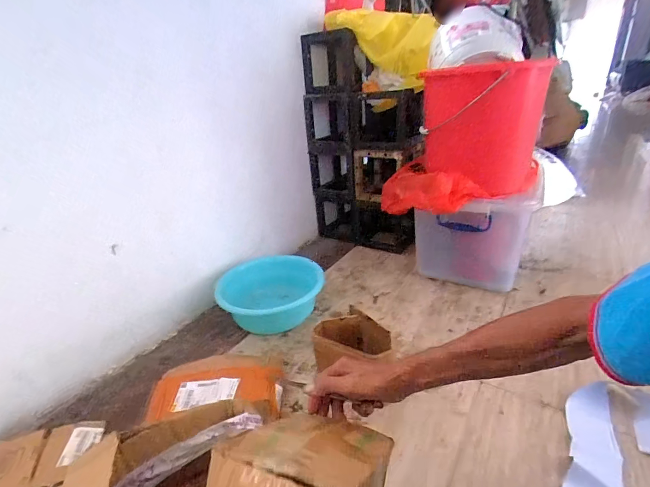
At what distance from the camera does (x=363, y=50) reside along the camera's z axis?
49.25 inches

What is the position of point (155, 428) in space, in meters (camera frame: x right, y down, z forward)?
(-0.259, 0.282, 0.534)

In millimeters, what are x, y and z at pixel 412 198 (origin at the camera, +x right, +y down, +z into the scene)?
(256, -132, 994)

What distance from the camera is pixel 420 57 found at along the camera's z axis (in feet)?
3.584

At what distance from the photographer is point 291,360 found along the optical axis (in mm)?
880

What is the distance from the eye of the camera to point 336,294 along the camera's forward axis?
1126 millimetres

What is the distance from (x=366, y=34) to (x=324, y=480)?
4.177 ft

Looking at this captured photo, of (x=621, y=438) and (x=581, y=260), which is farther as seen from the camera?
(x=581, y=260)

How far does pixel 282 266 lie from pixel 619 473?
0.885 meters

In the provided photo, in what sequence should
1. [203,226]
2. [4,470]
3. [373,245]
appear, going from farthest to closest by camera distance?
[373,245]
[203,226]
[4,470]

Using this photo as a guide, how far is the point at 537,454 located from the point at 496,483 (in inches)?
4.08

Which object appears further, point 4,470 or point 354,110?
point 354,110

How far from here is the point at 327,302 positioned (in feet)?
3.576

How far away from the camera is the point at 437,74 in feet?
2.875

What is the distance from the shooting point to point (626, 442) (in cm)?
62.5

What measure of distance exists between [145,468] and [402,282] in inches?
32.59

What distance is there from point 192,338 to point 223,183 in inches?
19.92

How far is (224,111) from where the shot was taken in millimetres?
1149

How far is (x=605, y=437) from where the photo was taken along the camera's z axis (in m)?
0.636

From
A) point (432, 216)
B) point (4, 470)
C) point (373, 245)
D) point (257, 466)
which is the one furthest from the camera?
point (373, 245)

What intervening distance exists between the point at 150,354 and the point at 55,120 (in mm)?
596

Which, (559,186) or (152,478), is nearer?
(152,478)

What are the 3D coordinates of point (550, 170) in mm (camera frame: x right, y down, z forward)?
(975, -319, 1464)
